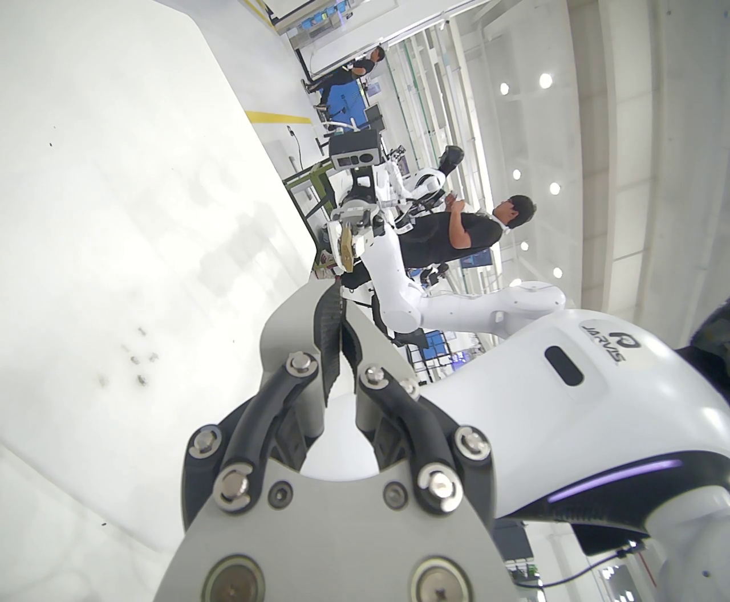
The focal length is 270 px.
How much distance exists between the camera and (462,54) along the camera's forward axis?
415.9 centimetres

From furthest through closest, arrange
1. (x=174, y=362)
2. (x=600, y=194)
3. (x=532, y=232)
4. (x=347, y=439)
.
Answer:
(x=532, y=232) → (x=600, y=194) → (x=347, y=439) → (x=174, y=362)

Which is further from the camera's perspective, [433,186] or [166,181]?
[433,186]

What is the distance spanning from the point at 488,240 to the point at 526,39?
12.740 ft

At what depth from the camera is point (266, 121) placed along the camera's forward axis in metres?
2.595

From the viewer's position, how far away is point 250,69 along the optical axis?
257.3cm

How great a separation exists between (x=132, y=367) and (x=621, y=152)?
195.34 inches

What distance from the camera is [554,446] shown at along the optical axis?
305mm

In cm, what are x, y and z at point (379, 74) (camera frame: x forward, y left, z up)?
(496.0, -64.5, 433.7)

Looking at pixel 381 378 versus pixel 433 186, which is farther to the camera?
pixel 433 186

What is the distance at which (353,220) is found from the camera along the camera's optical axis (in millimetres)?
394

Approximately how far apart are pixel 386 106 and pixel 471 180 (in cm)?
218.4

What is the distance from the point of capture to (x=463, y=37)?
4081 millimetres

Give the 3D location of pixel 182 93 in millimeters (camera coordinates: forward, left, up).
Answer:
(420, 266, 343)

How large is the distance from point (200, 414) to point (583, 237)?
5960 mm

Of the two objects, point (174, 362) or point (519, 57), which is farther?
point (519, 57)

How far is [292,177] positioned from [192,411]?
212.7cm

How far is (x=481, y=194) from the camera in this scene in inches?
209.64

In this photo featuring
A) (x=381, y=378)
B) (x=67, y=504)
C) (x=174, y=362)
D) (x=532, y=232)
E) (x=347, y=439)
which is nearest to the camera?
(x=381, y=378)

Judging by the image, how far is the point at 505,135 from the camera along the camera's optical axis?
4.729 metres

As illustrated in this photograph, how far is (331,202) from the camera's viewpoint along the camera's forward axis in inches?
74.72

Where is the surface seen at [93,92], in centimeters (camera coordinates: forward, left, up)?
(26.5, 27.4, 23.1)

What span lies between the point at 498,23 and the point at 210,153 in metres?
5.611
